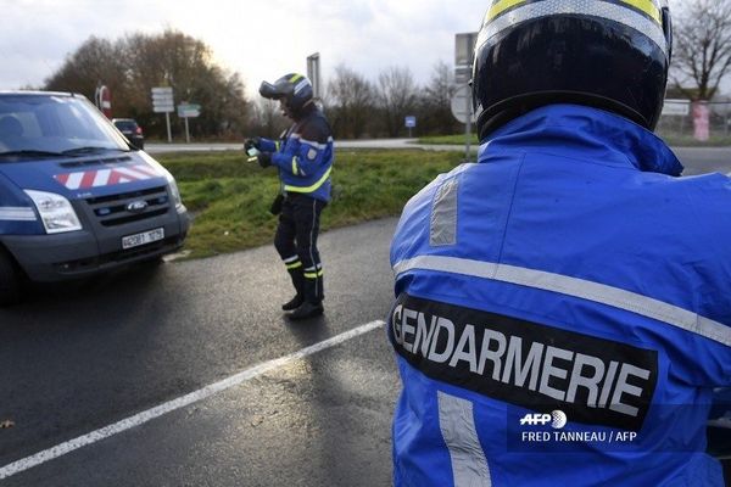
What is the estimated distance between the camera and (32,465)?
124 inches

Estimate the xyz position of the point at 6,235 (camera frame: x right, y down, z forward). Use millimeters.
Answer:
(-3176, -70, 5445)

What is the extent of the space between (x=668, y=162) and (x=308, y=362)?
3.40 meters

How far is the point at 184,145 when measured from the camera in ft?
117

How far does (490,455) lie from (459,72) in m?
13.4

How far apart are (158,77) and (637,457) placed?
201 feet

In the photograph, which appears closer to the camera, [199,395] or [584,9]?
[584,9]

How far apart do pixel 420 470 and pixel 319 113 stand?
4.24m

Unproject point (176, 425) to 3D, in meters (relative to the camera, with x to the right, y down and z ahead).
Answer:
(-1.08, 1.04, 3.51)

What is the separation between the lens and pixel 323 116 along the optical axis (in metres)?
5.16

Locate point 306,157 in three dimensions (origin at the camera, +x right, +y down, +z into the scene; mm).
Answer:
(-475, -690, 4945)

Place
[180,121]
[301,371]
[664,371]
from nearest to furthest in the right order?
[664,371] < [301,371] < [180,121]

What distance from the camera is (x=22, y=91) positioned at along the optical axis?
6680mm

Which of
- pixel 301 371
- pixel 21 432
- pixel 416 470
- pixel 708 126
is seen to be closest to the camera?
pixel 416 470

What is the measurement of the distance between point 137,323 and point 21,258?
4.07ft

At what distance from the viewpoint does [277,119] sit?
51.7m

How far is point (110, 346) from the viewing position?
4707mm

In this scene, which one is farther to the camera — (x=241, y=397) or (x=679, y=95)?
(x=679, y=95)

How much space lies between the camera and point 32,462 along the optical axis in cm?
318

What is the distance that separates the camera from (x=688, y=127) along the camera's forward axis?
26.1m

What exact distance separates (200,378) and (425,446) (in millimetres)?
3207

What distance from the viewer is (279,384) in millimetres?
4035

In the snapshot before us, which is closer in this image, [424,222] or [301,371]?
[424,222]
